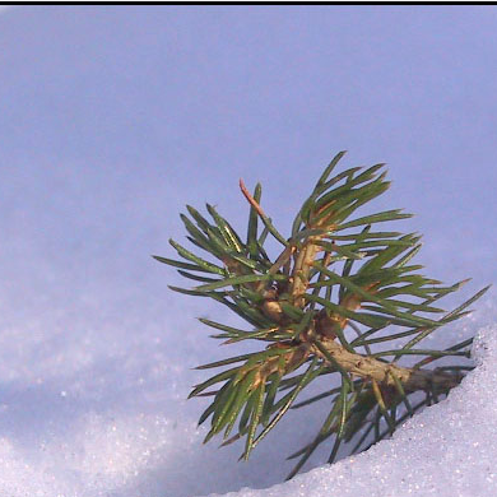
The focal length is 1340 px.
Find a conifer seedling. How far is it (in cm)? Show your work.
Pixel: (320, 317)
Opposite edges: (208, 205), (417, 409)
Size in pixels = sqrt((417 - 208)^2 + (409 - 205)^2) = 292 px
Physical size ≈ 5.7 cm
Depth = focal length * physical size / size in pixels = 1340 * 5.7 / 292 = 26.2 cm
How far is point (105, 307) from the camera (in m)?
0.365
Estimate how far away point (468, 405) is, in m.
0.263
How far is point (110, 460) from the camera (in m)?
0.307
